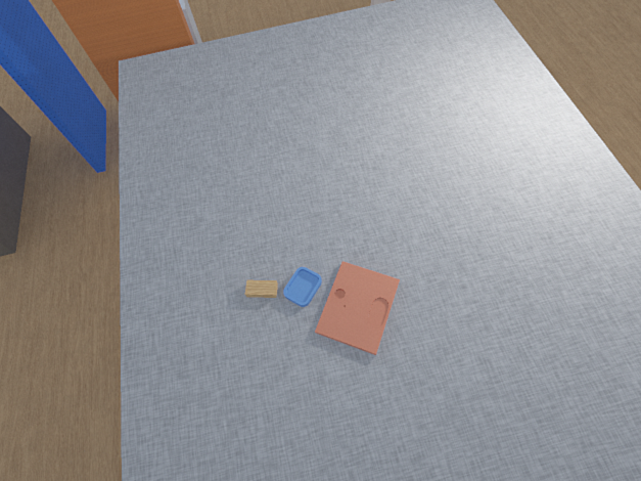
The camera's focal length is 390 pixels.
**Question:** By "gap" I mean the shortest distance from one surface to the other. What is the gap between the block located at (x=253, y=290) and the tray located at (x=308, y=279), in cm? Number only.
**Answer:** 1.6

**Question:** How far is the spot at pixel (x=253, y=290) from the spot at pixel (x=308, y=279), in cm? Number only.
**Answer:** 12.0

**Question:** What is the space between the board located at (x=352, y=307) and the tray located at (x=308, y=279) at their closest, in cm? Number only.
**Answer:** 2.6

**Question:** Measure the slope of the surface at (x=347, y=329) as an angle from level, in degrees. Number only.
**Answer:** 0

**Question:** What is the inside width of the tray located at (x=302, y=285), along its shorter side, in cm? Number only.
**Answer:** 5.0

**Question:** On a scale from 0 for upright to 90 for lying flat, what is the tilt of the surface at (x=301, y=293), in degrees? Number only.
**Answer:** 89

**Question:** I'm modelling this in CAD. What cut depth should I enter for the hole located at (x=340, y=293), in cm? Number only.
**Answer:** 0.8

